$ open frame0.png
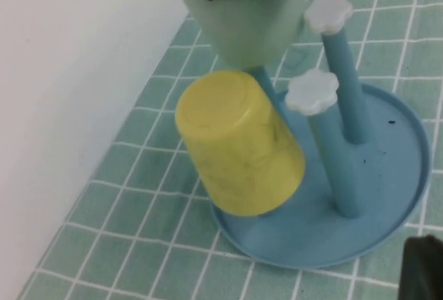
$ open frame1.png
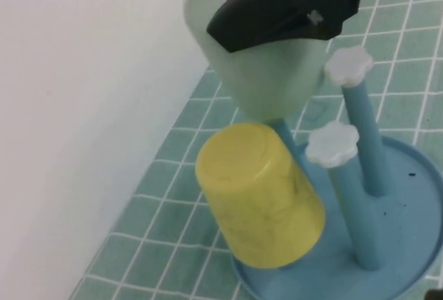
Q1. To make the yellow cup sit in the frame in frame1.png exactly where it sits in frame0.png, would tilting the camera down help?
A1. yes

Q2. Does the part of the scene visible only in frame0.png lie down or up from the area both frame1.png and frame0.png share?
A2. down

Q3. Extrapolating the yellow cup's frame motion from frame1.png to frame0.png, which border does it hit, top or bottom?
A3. top

